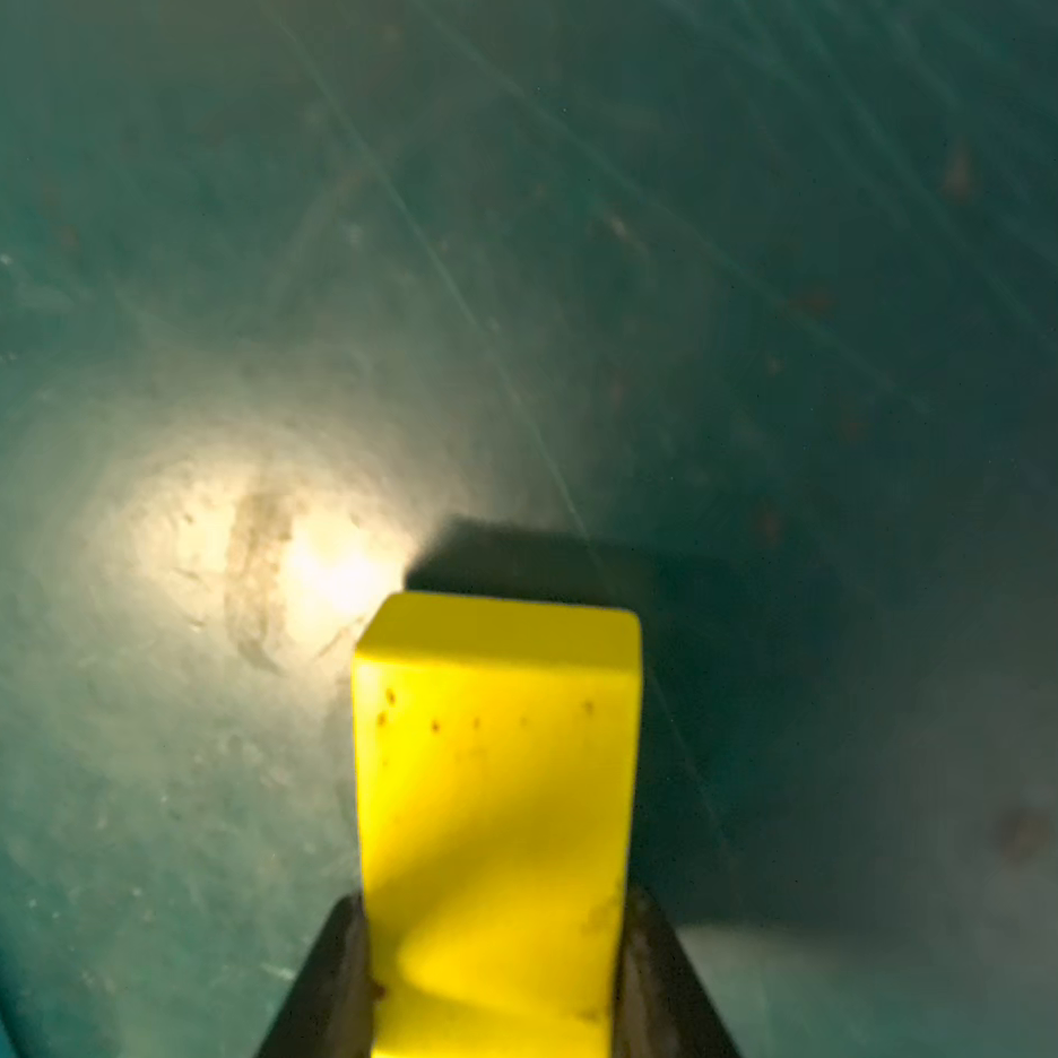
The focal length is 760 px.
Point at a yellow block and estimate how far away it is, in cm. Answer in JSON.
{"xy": [495, 687], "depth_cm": 7.5}
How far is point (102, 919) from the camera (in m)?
0.123
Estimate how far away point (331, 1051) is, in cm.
7.2
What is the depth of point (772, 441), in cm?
7.7
